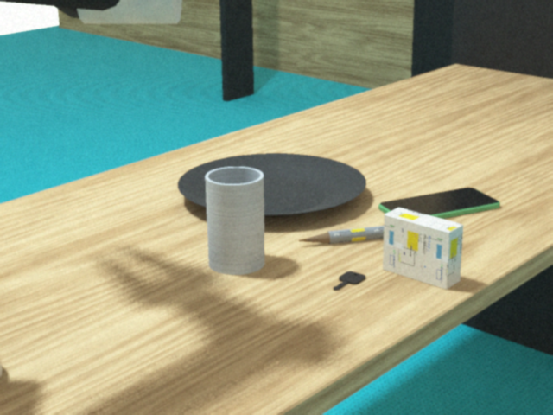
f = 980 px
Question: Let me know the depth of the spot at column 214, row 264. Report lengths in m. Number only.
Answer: 1.12

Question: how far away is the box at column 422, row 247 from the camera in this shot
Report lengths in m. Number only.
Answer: 1.08

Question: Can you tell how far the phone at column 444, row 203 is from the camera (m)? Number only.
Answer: 1.30

